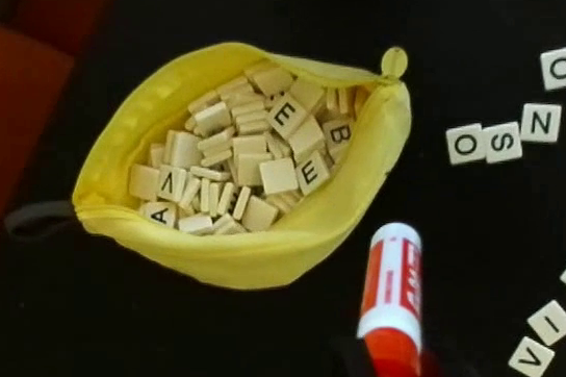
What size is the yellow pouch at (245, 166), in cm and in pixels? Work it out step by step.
True size ~ 16.3 cm
Edge pixels: (85, 161), (389, 171)
Size in the image = sqrt((389 - 85)**2 + (171 - 161)**2) = 304 px
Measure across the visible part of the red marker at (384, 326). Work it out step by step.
True size ~ 1.4 cm
Edge pixels: (358, 327), (420, 326)
Size in the image = sqrt((420 - 358)**2 + (327 - 326)**2) = 62 px
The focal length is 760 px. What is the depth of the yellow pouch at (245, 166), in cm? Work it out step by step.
Distance from the camera = focal length * true size / size in the image = 760 * 16.3 / 304 = 40.8 cm
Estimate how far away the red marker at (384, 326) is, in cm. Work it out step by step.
Distance from the camera = focal length * true size / size in the image = 760 * 1.4 / 62 = 17.2 cm
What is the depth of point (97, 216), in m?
0.41
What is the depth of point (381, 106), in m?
0.38
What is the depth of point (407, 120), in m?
0.39
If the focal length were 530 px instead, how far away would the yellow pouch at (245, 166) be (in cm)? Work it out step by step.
Distance from the camera = focal length * true size / size in the image = 530 * 16.3 / 304 = 28.4 cm
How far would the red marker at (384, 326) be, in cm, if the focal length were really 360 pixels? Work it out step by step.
Distance from the camera = focal length * true size / size in the image = 360 * 1.4 / 62 = 8.1 cm
